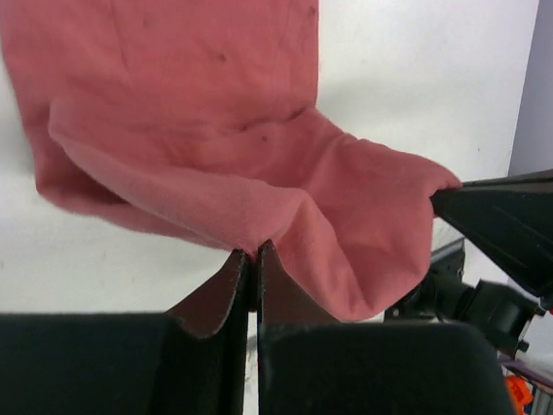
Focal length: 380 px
Estimate the real-world distance between point column 250, row 21 and point column 258, row 90. In centimetres, please. As the crow flies, point column 250, row 21 to point column 258, row 90 is 5.2 cm.
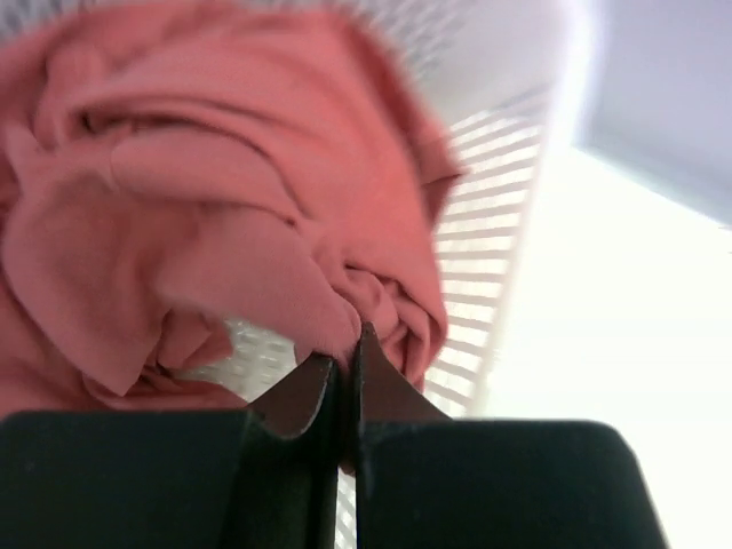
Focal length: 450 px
Estimate the real-world distance between point column 643, row 88 and point column 177, row 438. In centimetres, please. As the crow flies, point column 643, row 88 to point column 177, row 438 is 36.4 cm.
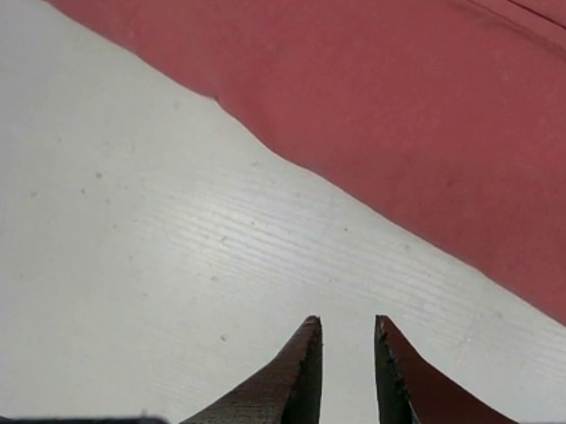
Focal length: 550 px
Estimate the real-world distance between point column 75, row 337 and point column 53, row 14. In centimetres, please. As the crow flies, point column 75, row 337 to point column 53, row 14 is 19.6 cm.
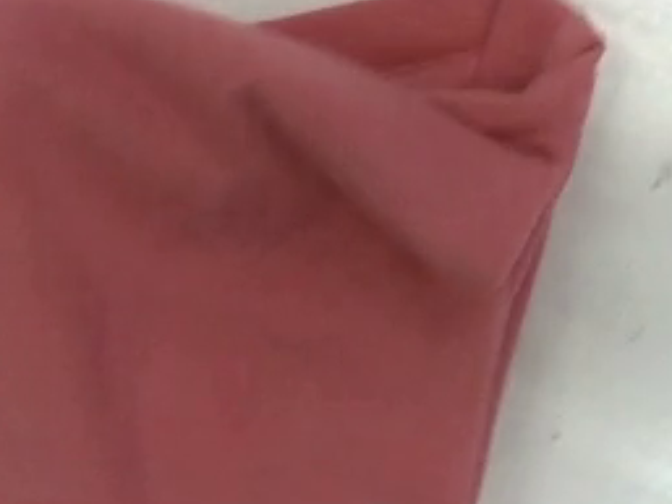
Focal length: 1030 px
Estimate the real-world distance between point column 6, row 37 and point column 145, row 489. In centimetres, please. As the crow flies, point column 6, row 37 to point column 145, row 489 is 11.3 cm.
